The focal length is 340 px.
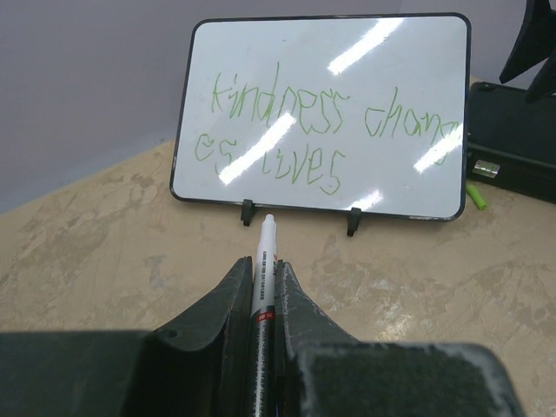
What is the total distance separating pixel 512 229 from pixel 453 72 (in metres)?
0.231

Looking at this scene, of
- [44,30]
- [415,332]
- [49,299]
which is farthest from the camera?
[44,30]

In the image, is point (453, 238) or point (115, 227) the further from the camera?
point (115, 227)

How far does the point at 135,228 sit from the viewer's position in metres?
0.506

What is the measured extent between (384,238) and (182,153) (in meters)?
0.322

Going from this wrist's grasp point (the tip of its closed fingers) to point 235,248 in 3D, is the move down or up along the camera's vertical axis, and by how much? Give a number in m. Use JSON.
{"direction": "down", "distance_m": 0.027}

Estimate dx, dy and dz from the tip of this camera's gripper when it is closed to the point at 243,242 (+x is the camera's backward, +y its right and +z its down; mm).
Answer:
(-327, -48, 20)

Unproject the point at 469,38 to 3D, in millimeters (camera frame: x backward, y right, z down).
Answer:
(-465, 258, -240)

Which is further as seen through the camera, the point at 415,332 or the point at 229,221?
the point at 229,221

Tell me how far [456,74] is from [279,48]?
0.839 feet

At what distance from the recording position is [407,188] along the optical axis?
1.482ft

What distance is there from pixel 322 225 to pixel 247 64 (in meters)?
0.270

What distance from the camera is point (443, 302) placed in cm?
40.0

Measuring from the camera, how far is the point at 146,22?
21.33 inches

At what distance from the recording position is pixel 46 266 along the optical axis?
1.539 feet

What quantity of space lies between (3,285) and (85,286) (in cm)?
11.6

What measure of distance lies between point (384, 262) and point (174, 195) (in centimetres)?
31.8

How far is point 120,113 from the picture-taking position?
0.600 meters

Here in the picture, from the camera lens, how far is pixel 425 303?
400mm

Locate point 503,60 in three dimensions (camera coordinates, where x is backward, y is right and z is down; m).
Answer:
(-0.705, 0.463, -0.318)

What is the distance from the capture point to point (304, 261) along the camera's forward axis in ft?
1.471

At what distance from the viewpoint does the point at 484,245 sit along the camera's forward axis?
0.448 meters

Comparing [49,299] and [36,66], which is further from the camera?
[36,66]

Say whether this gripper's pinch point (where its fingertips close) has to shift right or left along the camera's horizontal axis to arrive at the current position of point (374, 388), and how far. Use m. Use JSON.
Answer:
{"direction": "right", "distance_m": 0.017}

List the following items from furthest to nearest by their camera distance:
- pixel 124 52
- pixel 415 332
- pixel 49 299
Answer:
pixel 124 52
pixel 49 299
pixel 415 332

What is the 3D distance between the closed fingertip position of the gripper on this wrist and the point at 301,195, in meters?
0.333

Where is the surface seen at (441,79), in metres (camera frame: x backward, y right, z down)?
(-0.462, 0.218, -0.182)
